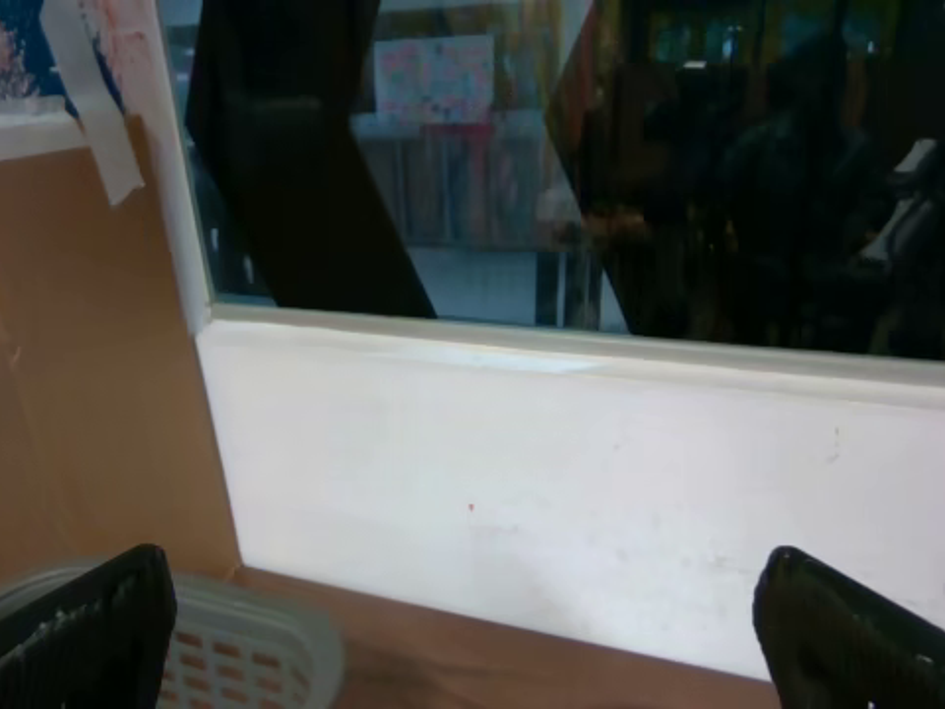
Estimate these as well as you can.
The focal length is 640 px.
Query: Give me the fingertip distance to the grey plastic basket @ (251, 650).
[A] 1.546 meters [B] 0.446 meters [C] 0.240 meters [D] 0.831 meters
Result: B
